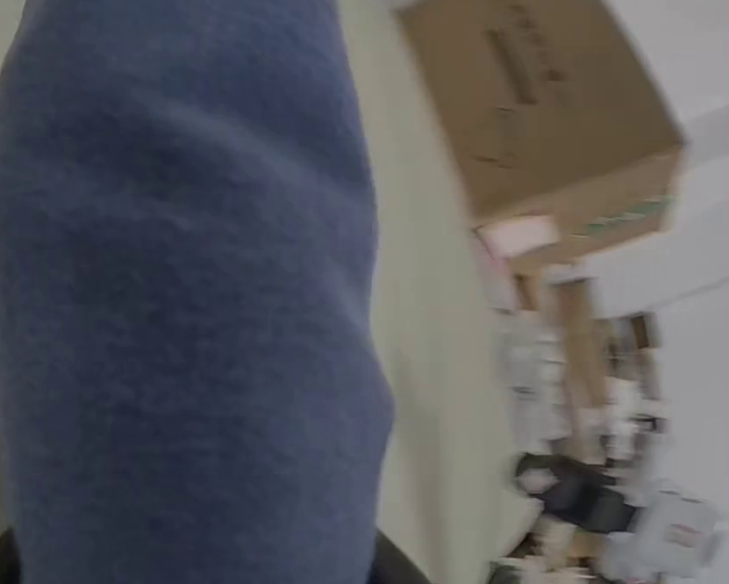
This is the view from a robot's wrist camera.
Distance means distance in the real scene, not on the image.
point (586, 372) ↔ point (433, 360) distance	1643 millimetres
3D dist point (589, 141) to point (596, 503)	768 millimetres
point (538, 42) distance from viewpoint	1023 millimetres
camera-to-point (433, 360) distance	547 millimetres
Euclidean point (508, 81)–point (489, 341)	575 millimetres
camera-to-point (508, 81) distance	1047 millimetres
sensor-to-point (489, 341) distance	870 millimetres
